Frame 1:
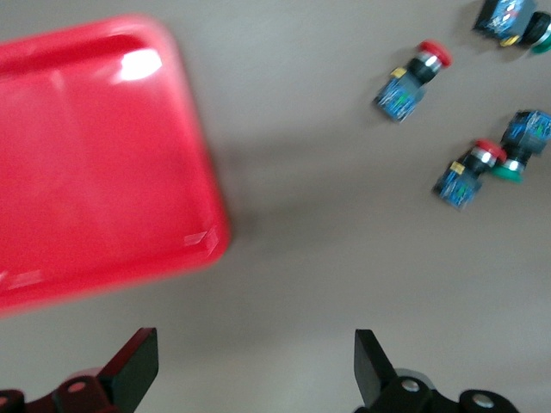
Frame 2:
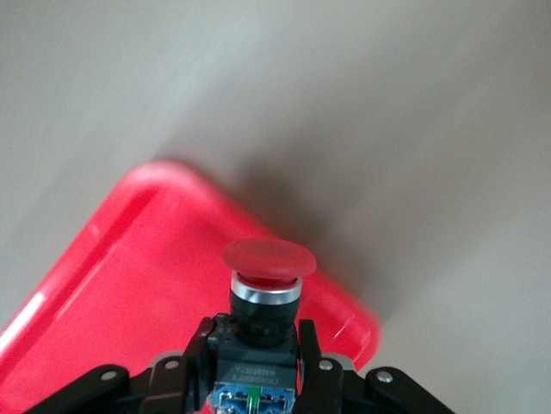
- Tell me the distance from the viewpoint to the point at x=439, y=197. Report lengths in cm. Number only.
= 29.1
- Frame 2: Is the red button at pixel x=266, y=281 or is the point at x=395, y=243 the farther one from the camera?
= point at x=395, y=243
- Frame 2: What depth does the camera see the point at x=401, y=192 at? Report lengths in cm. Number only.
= 28.6
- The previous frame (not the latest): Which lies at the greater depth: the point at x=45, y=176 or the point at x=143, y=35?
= point at x=45, y=176
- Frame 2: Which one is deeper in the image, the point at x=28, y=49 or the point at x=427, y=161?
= point at x=427, y=161
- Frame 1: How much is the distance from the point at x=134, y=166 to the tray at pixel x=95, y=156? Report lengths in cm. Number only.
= 4.2
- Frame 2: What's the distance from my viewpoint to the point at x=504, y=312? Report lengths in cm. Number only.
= 34.0
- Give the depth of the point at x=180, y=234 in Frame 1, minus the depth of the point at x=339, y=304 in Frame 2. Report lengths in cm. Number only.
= 10.8
